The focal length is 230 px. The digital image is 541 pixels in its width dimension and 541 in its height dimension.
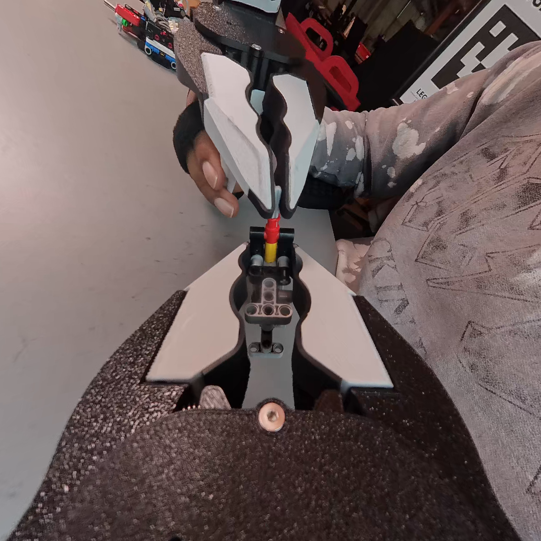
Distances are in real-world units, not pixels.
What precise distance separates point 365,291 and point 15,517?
27.4 cm

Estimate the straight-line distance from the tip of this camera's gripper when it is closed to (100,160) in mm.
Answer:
168

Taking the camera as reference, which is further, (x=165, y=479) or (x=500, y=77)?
(x=500, y=77)

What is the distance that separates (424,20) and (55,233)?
7.142 metres

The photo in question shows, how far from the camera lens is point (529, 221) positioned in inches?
7.19

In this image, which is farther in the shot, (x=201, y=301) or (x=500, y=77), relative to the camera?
(x=500, y=77)

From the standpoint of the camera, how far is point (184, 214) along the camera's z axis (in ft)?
0.706

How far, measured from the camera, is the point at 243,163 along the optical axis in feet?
0.338

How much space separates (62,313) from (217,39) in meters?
0.182

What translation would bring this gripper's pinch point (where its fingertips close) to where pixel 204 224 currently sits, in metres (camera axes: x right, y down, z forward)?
(-0.065, -0.031, 0.071)

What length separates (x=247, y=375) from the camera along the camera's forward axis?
175 millimetres

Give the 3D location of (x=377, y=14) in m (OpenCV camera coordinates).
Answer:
(2.010, -4.818, 4.277)

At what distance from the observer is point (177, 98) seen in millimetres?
298

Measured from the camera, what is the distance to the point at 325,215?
1.248 feet

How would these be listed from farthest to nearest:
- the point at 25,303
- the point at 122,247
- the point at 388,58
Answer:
1. the point at 388,58
2. the point at 122,247
3. the point at 25,303

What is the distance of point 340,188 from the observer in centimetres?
40.0

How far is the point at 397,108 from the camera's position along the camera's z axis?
1.047 ft

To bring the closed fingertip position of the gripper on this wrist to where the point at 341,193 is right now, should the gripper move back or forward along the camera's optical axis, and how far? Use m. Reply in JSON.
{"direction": "forward", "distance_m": 0.252}

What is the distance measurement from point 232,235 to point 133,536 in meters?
0.217

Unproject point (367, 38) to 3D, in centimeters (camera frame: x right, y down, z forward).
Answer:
(182.8, -436.8, 427.3)

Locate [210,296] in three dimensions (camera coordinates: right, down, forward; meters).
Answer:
(-0.025, 0.010, 0.093)

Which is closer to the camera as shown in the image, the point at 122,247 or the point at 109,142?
the point at 122,247

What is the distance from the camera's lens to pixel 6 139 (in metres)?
0.158

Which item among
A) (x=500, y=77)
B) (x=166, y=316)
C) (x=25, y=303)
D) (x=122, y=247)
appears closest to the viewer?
(x=166, y=316)

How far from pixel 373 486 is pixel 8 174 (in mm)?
241

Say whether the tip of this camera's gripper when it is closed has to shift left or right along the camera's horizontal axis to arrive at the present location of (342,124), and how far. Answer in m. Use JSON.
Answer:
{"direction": "right", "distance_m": 0.098}

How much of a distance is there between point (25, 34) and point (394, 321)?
44.2 centimetres
